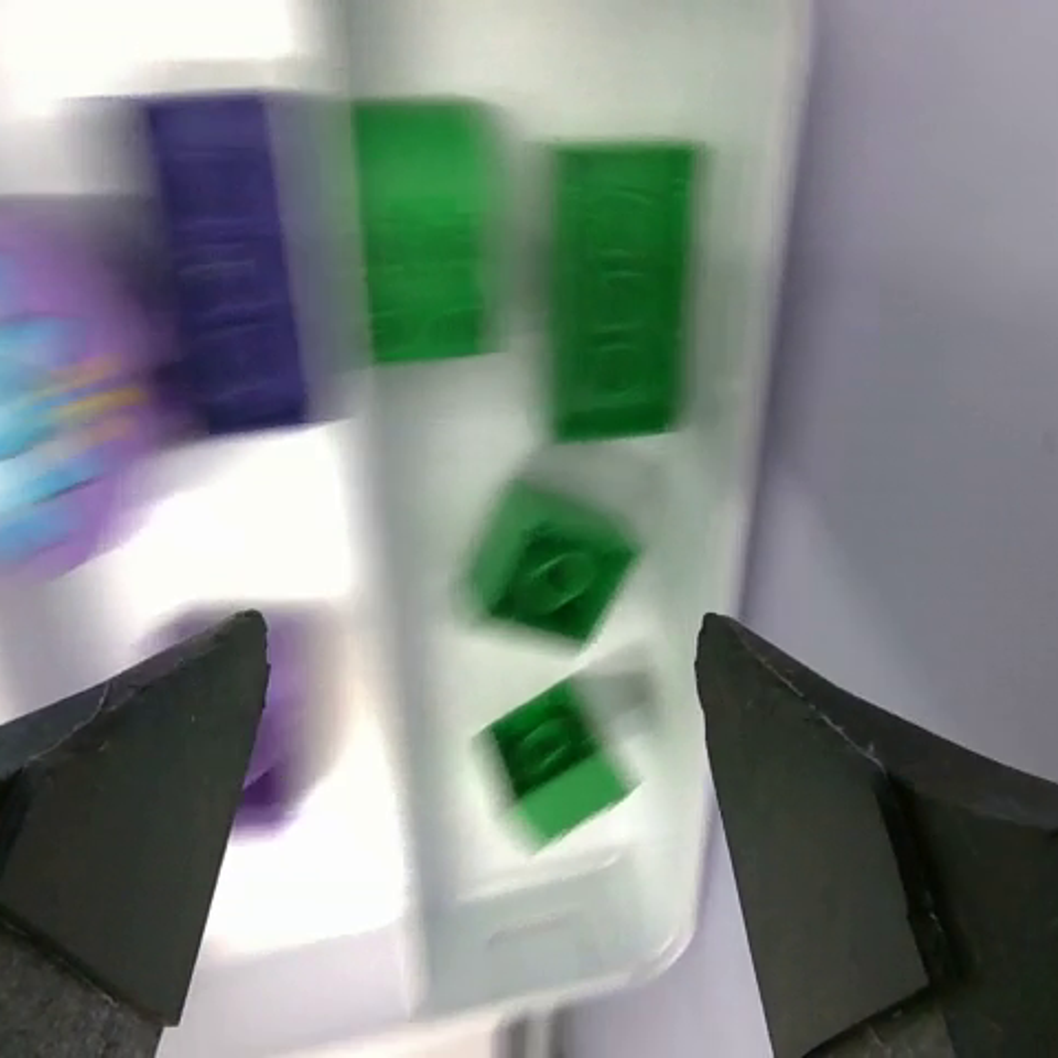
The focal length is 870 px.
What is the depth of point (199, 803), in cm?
11.8
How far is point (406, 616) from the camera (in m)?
0.23
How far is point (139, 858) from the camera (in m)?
0.10
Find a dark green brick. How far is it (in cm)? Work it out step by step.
Position in the image: (552, 560)
Edges: (484, 534), (614, 599)
Span in pixels = √((614 - 484)² + (599 - 534)²) = 145 px
True span ≈ 3.6 cm
Distance from the camera = focal length × true span / span in pixels = 870 × 3.6 / 145 = 21.6 cm
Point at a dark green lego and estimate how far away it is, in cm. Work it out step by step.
Position in the image: (620, 243)
Edges: (621, 434), (627, 143)
Span in pixels = √((627 - 621)² + (434 - 143)²) = 291 px
True span ≈ 6.3 cm
Distance from the camera = focal length × true span / span in pixels = 870 × 6.3 / 291 = 18.8 cm
